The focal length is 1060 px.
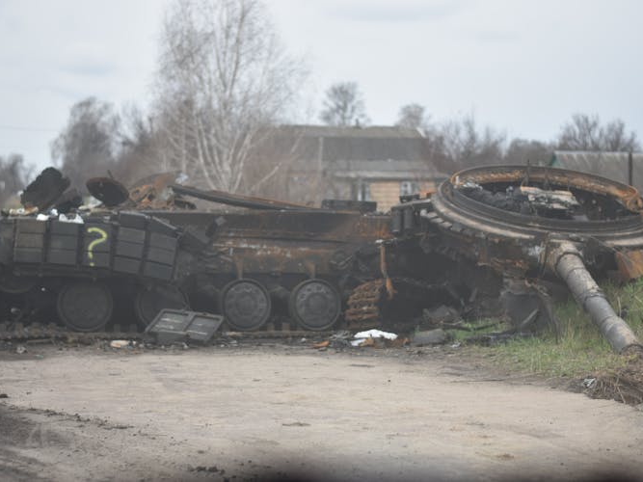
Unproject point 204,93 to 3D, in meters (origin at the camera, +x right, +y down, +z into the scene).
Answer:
(-4.52, -5.70, 41.03)

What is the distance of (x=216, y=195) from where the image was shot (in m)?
17.5

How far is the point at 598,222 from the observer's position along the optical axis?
14.6m

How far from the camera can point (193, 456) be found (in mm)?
6302

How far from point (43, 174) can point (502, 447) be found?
456 inches

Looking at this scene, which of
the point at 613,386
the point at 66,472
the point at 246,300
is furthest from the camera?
the point at 246,300

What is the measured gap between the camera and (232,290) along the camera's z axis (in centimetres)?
1627

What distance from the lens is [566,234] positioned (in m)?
14.0

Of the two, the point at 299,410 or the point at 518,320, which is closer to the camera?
the point at 299,410

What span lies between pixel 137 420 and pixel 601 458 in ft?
10.7

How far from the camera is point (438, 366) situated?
11.7m

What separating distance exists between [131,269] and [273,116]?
87.5ft

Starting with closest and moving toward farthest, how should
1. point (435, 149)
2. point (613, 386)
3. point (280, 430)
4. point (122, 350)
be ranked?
point (280, 430) < point (613, 386) < point (122, 350) < point (435, 149)

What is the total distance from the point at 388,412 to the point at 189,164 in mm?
35252

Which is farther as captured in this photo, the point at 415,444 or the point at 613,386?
the point at 613,386

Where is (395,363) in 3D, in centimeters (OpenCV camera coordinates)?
(85, 141, 1217)

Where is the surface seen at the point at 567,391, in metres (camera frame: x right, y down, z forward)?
(2.15, 1.32, 9.24)

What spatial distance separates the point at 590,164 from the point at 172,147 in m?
16.5

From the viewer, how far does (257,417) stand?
25.6ft

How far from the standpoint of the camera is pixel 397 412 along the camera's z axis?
319 inches

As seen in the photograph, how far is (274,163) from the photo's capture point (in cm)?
4167

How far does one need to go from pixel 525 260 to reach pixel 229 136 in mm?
28138

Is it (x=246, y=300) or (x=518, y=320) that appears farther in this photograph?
(x=246, y=300)
